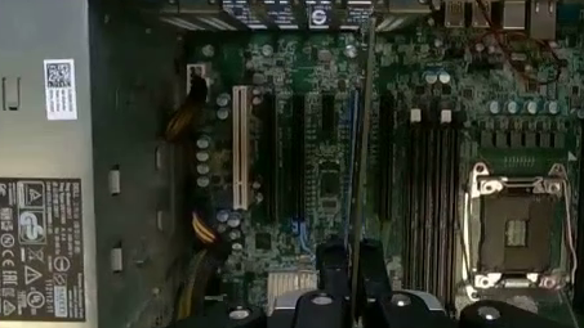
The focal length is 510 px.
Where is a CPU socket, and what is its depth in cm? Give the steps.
Pixel: (509, 212)
Opposite edges: (513, 176), (513, 287)
Size in pixels = 287 − 176 = 111 px
Real size ≈ 8.1 cm
Distance = focal length × real size / size in pixels = 510 × 8.1 / 111 = 37.2 cm
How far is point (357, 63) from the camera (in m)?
0.359
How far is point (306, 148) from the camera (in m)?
0.363
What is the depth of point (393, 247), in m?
0.367
